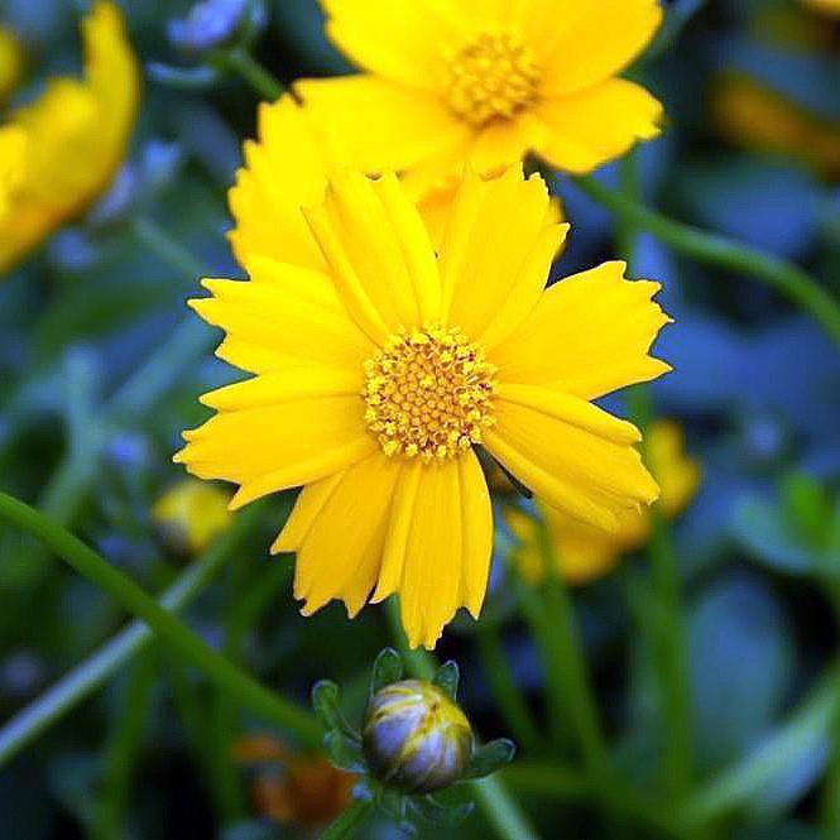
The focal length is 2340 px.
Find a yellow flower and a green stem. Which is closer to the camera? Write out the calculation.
Yellow flower: pixel (422, 387), depth: about 23.4 cm
Green stem: pixel (481, 787), depth: about 26.5 cm
Depths: 23.4 < 26.5
Closer: yellow flower
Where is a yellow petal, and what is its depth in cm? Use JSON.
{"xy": [279, 445], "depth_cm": 22.6}
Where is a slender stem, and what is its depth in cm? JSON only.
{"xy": [668, 636], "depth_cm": 29.6}
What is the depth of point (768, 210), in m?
0.390
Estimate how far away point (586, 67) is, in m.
0.251
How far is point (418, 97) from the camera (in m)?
0.261
